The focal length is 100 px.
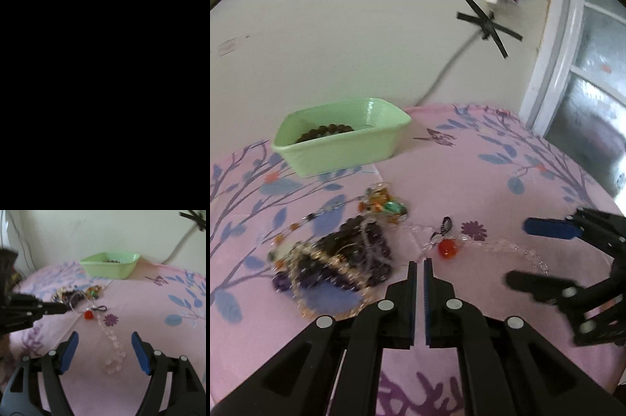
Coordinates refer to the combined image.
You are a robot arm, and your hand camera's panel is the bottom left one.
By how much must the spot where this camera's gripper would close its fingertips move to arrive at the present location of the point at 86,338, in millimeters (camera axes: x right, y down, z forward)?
(-29, 7, 19)

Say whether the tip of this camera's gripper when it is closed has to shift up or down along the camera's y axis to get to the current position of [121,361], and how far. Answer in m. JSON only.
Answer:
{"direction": "down", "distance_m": 0.031}

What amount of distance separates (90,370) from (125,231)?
1.392 ft

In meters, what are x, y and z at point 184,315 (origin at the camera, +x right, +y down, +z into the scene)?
(0.162, 0.007, 0.143)

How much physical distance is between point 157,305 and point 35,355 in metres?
0.253

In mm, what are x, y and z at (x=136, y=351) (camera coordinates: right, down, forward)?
(35, 42, 95)

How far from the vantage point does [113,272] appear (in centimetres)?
24.9

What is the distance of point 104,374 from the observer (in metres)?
0.107

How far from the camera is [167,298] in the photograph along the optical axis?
7.29 inches

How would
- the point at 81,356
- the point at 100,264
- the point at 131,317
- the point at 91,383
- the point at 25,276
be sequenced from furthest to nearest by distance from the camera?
the point at 25,276, the point at 100,264, the point at 131,317, the point at 81,356, the point at 91,383

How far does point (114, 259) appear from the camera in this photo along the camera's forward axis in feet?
1.195

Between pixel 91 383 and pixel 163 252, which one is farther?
pixel 163 252

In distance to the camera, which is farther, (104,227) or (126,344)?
(104,227)

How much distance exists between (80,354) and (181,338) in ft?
0.535

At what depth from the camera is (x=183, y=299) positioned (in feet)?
0.571

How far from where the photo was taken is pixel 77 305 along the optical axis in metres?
0.206

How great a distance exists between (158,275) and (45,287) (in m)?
0.405

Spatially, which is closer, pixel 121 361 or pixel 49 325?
pixel 121 361

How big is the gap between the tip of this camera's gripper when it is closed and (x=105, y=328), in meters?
0.028

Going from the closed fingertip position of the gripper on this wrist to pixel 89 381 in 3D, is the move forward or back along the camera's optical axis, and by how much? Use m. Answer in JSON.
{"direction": "back", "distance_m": 0.028}

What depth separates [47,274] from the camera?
1.386 ft

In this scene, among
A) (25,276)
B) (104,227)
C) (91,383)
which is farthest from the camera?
(25,276)

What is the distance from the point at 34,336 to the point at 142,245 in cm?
43.9

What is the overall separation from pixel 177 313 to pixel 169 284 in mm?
116

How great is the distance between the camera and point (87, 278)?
29.9 cm

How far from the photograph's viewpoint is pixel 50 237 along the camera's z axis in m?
0.388

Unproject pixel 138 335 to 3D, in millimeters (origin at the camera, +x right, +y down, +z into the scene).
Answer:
(39, 26, 101)
